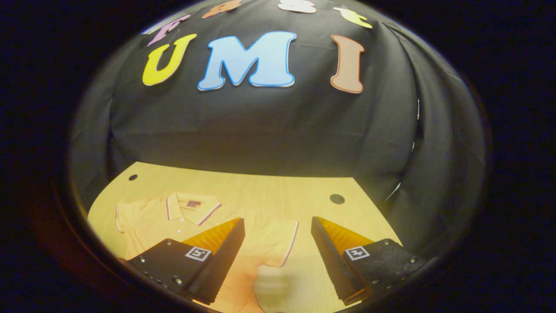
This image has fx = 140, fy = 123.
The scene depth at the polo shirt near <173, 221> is 9.9 inches.
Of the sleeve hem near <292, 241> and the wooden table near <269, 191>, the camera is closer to the sleeve hem.
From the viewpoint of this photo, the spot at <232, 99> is 16.5 inches away.
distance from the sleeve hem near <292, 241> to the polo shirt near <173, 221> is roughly 12.1 inches
